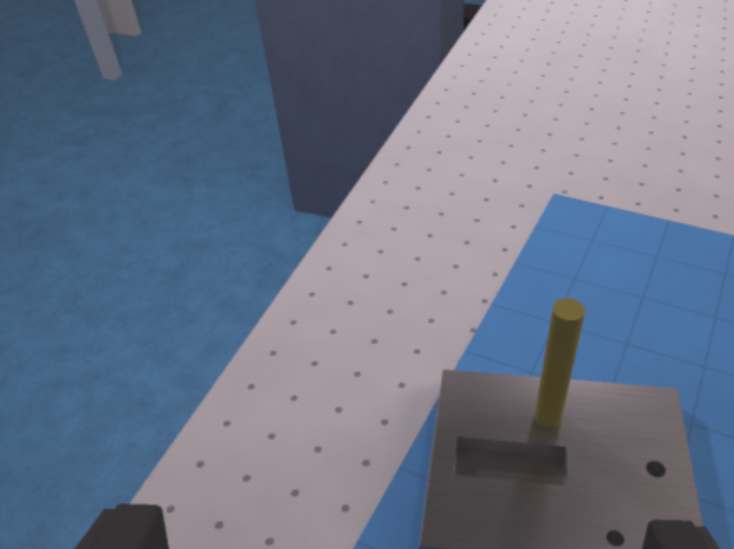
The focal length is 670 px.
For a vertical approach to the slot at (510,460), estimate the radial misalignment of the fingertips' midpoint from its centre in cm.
11.8

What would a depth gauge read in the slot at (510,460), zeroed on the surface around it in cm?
0.9

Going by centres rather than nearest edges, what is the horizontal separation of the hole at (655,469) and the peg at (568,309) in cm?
5.1

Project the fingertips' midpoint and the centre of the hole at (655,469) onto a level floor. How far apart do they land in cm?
14.6

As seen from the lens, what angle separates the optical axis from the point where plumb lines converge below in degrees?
49

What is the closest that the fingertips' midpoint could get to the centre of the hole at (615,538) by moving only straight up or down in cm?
10.7

